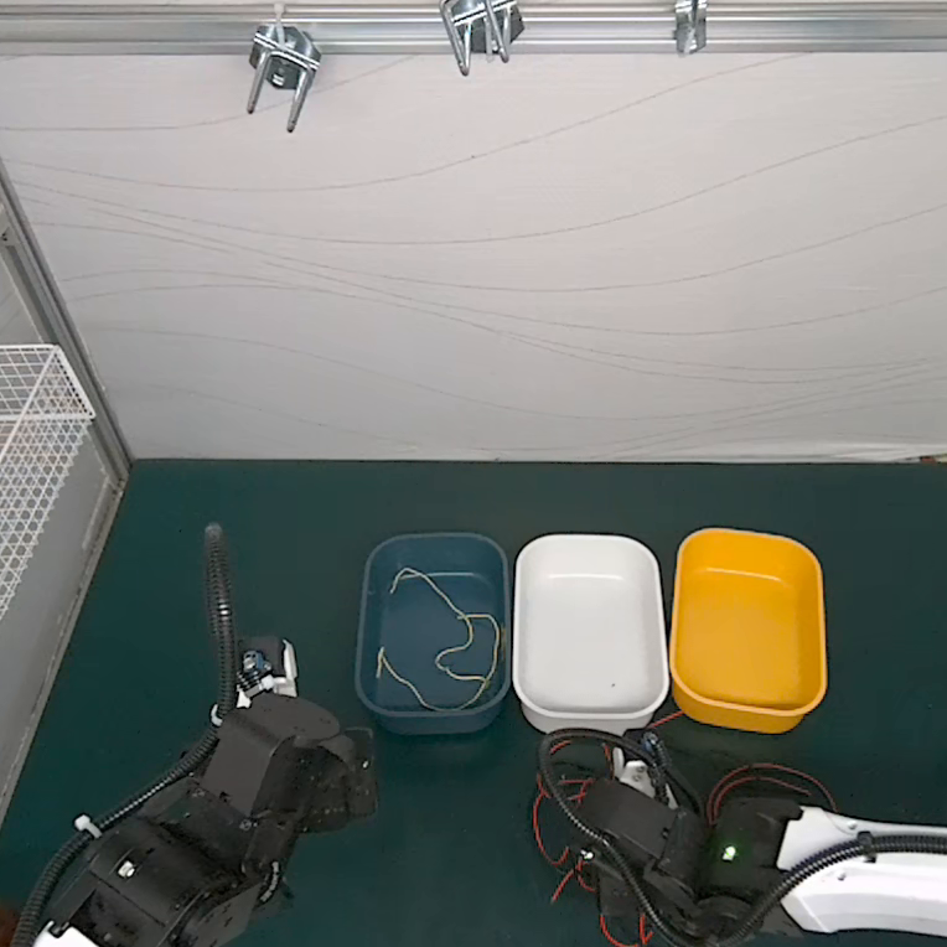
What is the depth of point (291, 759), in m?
0.537
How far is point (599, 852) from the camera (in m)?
0.620
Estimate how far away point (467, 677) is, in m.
0.980
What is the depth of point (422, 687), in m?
0.996
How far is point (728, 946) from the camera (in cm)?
57.1
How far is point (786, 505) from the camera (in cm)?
120.5
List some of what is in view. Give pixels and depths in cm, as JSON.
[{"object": "yellow cable", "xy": [466, 617], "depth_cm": 106.7}, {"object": "blue plastic bin", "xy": [431, 625], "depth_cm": 106.6}]
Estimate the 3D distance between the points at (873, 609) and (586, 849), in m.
0.526
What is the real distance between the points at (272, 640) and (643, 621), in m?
0.531
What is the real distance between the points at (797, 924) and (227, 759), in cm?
37.0
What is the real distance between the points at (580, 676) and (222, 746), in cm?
54.7
